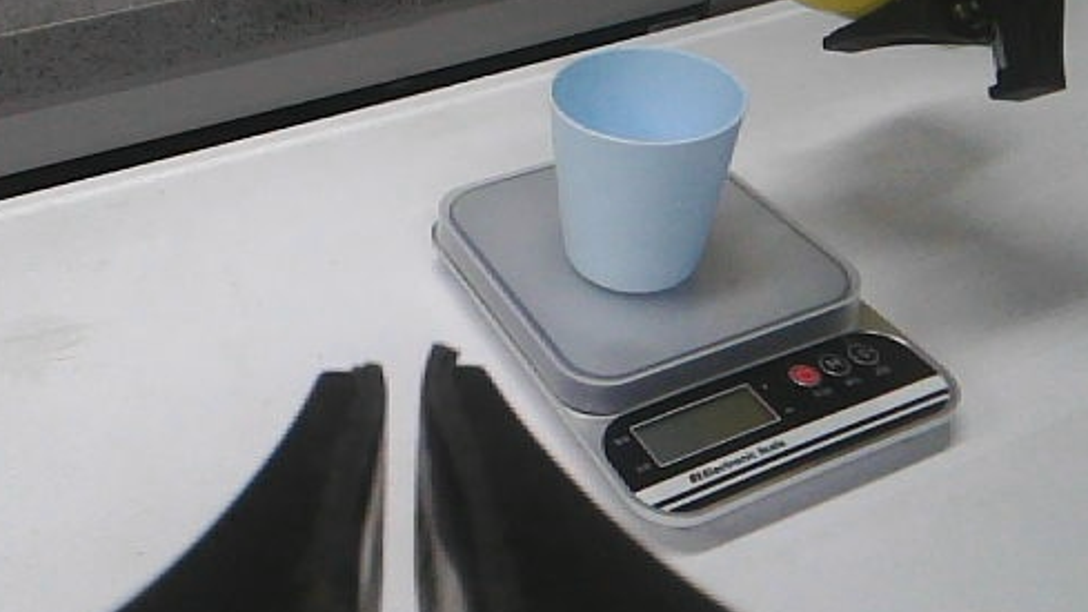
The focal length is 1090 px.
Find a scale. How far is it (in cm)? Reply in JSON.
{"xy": [730, 390], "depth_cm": 42.8}
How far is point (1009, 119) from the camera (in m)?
0.62
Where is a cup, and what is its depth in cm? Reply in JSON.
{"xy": [646, 114], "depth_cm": 45.8}
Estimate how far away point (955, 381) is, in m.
0.43
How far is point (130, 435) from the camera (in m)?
0.45
